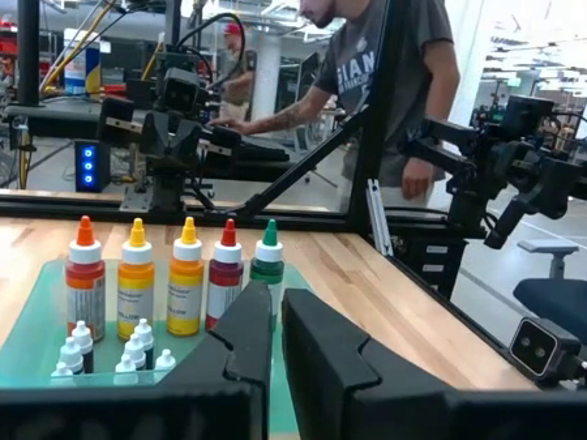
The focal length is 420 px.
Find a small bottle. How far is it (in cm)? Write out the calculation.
Pixel: (184, 264)
Edges: (170, 275), (202, 277)
Size in the image = √((202 - 170)² + (277 - 275)²) = 32 px
Real size ≈ 2.8 cm
Distance from the camera = focal length · real size / size in the image = 420 · 2.8 / 32 = 36.8 cm
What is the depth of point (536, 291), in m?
1.207
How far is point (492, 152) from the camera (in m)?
0.602
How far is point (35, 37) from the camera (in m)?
0.777
